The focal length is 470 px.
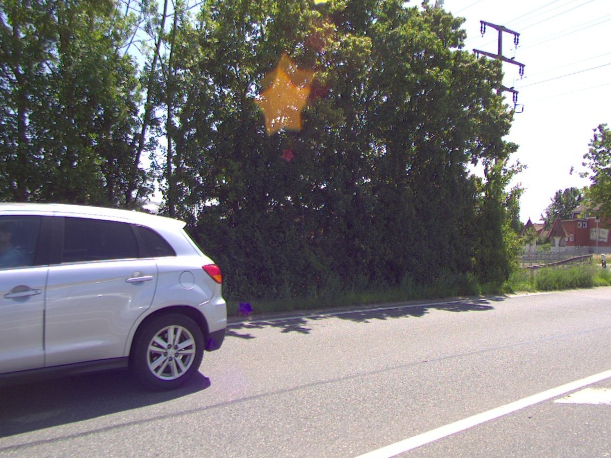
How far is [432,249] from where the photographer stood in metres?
14.5

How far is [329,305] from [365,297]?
3.62ft

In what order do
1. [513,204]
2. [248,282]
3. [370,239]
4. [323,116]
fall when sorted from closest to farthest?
[248,282] < [323,116] < [370,239] < [513,204]

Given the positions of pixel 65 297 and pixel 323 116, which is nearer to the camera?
pixel 65 297

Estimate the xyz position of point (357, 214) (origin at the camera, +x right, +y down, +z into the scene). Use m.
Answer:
(1.36, -0.37, 12.83)

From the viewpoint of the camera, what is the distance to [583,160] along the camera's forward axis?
137ft

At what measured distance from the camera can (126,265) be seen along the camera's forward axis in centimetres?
395

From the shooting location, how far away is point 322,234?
11.8 m

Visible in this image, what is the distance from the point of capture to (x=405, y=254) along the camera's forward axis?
13484mm

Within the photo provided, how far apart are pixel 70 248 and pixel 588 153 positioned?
49066 millimetres

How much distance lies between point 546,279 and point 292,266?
8.37m

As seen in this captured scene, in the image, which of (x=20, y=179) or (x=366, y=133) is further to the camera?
(x=366, y=133)

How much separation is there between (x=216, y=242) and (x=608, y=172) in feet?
144

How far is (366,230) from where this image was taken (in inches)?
506

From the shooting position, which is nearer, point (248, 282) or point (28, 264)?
point (28, 264)

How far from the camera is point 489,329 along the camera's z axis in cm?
760

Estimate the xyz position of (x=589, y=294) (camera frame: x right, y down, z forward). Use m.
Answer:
(7.17, 1.60, 12.74)

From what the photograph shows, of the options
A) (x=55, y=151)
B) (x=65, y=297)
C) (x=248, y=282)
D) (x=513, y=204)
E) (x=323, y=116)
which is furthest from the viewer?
(x=513, y=204)

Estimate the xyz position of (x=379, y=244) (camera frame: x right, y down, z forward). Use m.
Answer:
(1.97, 0.40, 13.02)

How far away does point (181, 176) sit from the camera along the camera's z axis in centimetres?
1126

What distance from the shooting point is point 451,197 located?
15.4m

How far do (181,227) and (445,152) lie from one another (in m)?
11.5

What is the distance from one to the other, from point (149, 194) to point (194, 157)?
2.07 meters
